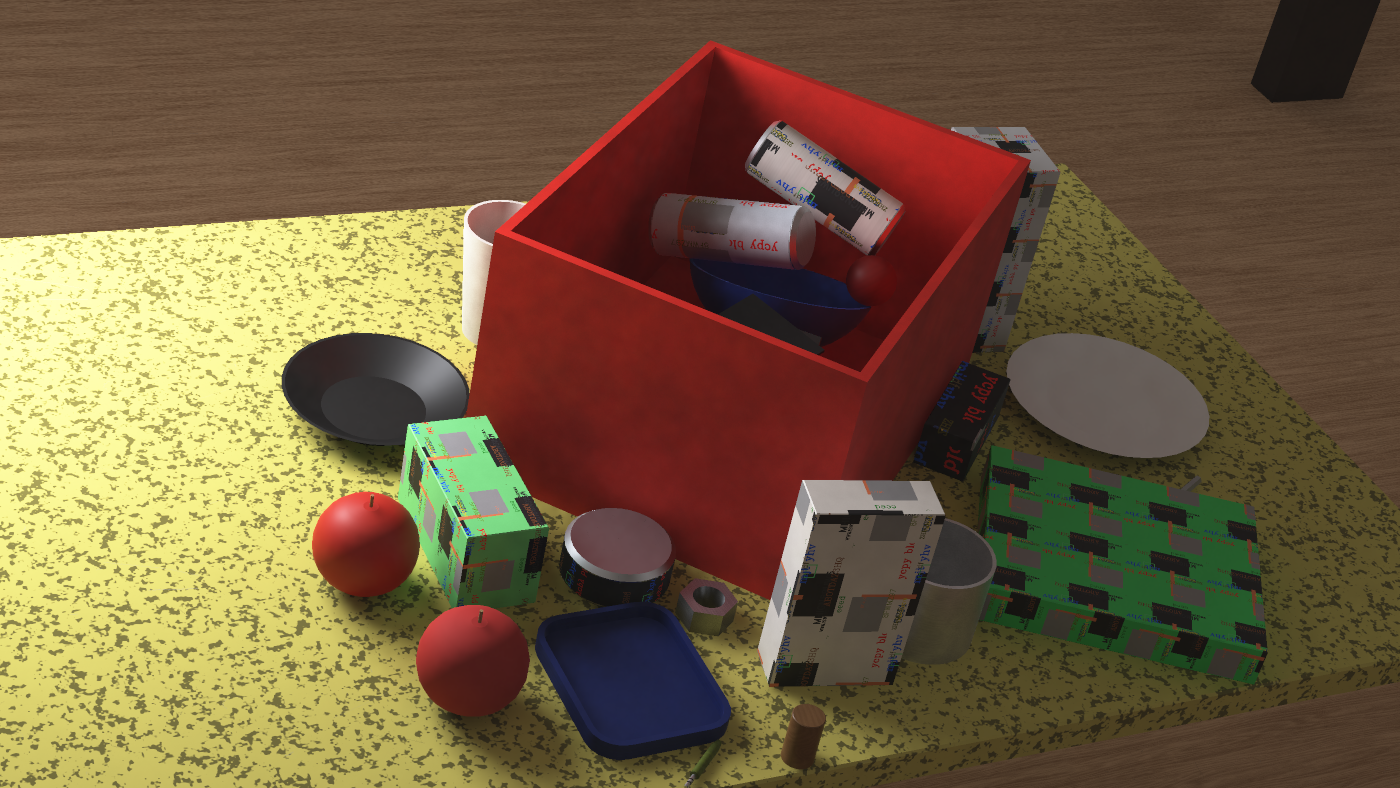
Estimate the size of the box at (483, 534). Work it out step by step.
Physical span: about 15.6 cm
Edge pixels: (427, 422), (518, 604)
Span in the image = sqrt((518 - 427)^2 + (604 - 422)^2) = 203 px
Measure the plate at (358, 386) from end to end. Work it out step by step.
Physical span: about 14.9 cm
Edge pixels: (282, 374), (467, 404)
Span in the image = sqrt((467 - 282)^2 + (404 - 374)^2) = 187 px
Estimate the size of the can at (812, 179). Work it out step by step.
Physical span: about 13.5 cm
Edge pixels: (757, 142), (891, 233)
Span in the image = sqrt((891 - 757)^2 + (233 - 142)^2) = 162 px
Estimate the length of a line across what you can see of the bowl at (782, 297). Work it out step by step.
Physical span: about 14.7 cm
Edge pixels: (690, 269), (859, 322)
Span in the image = sqrt((859 - 690)^2 + (322 - 269)^2) = 177 px
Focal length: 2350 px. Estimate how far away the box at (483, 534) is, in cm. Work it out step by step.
Depth = focal length * physical span / span in the image = 2350 * 15.6 / 203 = 180.6 cm
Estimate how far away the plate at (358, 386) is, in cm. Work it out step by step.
Depth = focal length * physical span / span in the image = 2350 * 14.9 / 187 = 187.2 cm
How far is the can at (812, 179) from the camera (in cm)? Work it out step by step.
Depth = focal length * physical span / span in the image = 2350 * 13.5 / 162 = 195.8 cm
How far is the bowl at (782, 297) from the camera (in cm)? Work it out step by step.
Depth = focal length * physical span / span in the image = 2350 * 14.7 / 177 = 195.2 cm
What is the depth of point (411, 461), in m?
1.767
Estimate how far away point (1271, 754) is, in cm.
280.6
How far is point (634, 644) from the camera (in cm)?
171.8
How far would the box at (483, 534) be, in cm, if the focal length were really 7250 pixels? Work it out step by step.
Depth = focal length * physical span / span in the image = 7250 * 15.6 / 203 = 557.1 cm
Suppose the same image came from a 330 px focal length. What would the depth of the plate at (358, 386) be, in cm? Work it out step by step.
Depth = focal length * physical span / span in the image = 330 * 14.9 / 187 = 26.3 cm
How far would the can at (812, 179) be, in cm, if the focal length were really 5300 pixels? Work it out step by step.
Depth = focal length * physical span / span in the image = 5300 * 13.5 / 162 = 441.7 cm
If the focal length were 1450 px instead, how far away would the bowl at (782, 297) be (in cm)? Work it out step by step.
Depth = focal length * physical span / span in the image = 1450 * 14.7 / 177 = 120.4 cm
